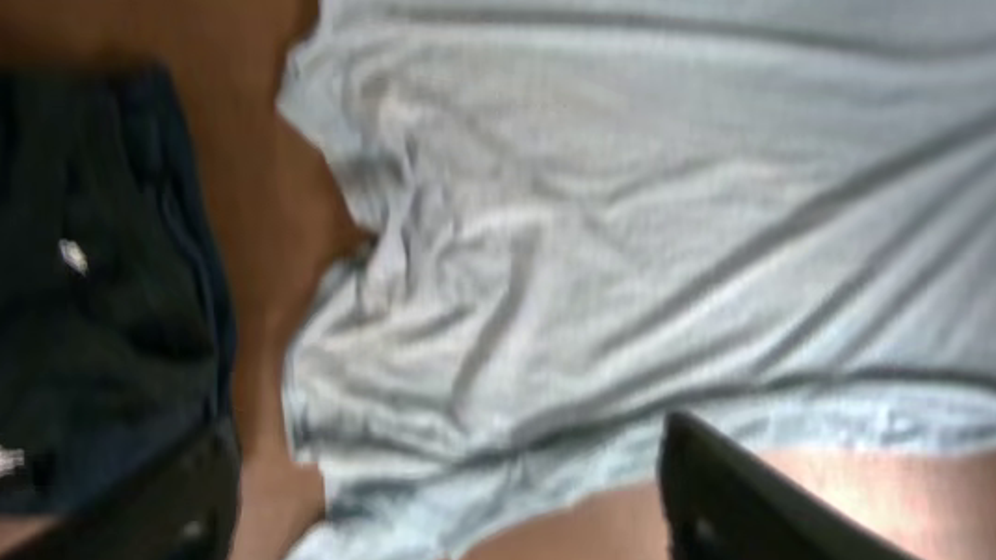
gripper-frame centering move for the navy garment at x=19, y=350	left 215 mm, down 111 mm
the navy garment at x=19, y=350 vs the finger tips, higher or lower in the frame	higher
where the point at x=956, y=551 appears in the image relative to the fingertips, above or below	below
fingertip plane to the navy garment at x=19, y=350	169 mm
